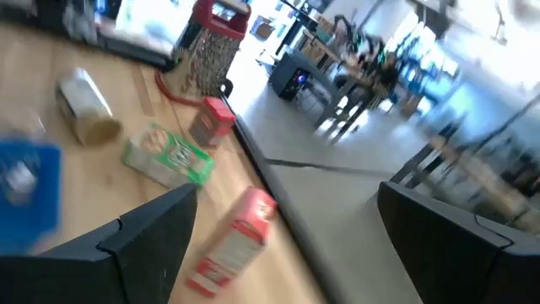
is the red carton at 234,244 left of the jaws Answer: yes
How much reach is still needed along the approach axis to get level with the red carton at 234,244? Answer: I'd say 13.7 cm.
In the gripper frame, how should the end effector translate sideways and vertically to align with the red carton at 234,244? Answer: Shift 4.6 cm to the left and 13.7 cm down.
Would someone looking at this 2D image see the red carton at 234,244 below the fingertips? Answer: Yes.
